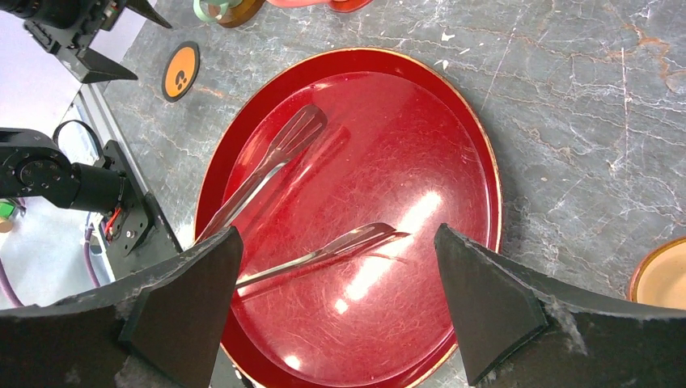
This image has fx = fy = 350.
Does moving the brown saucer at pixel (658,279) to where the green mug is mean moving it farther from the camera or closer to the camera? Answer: farther
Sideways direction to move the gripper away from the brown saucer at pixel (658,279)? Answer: left
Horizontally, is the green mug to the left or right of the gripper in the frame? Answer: left
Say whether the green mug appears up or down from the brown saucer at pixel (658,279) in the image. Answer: up
